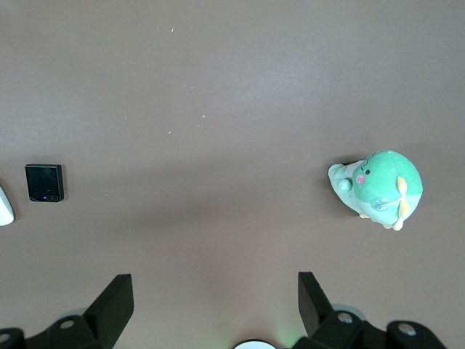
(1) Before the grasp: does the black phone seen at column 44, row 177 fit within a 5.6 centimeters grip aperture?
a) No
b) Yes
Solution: a
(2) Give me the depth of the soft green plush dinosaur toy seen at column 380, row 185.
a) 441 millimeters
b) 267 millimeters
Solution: a
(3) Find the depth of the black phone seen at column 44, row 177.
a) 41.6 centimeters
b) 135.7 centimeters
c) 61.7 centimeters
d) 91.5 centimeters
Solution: c
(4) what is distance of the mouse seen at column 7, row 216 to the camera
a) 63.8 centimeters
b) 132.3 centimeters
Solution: a
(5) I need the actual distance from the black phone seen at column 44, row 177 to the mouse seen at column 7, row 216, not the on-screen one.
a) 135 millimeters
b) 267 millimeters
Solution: a
